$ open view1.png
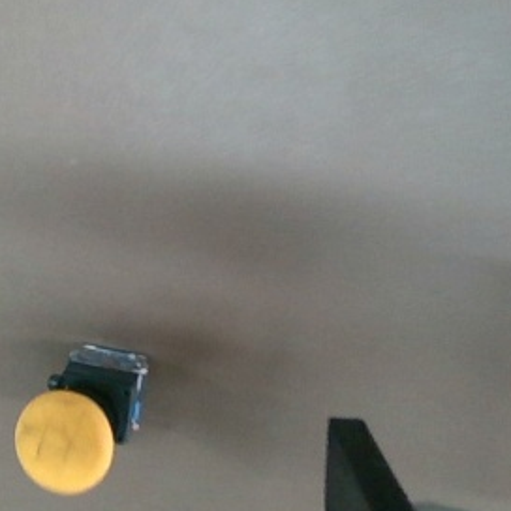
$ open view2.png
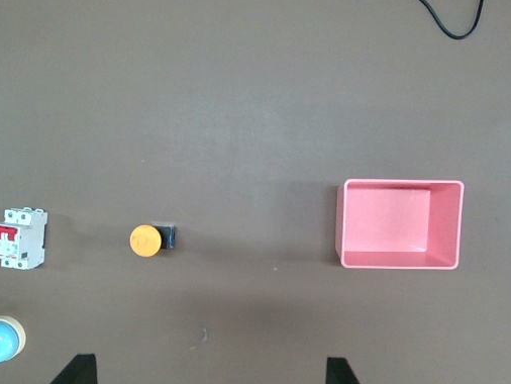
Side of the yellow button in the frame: left.
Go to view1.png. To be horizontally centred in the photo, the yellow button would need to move right.
